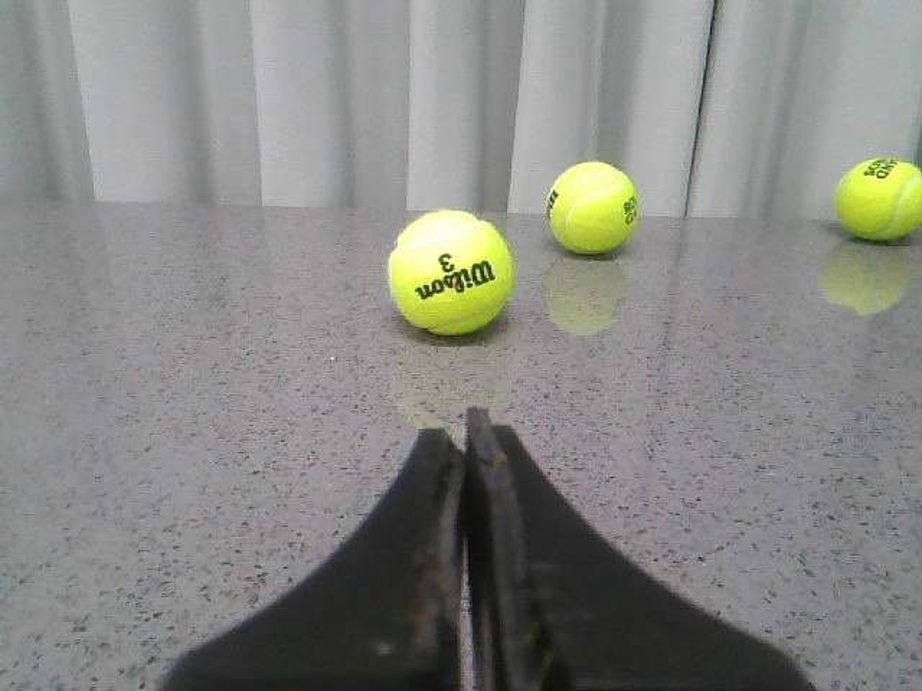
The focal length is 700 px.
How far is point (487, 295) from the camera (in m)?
0.378
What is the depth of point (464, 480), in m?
0.114
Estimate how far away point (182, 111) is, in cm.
65.8
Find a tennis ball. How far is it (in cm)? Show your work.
Location: (450, 265)
Endpoints: (397, 246), (505, 300)
Span in the image = sqrt((505 - 397)**2 + (300 - 246)**2) = 121 px
Real span ~ 6.7 cm
Depth = focal length * real span / span in the image = 700 * 6.7 / 121 = 38.8 cm
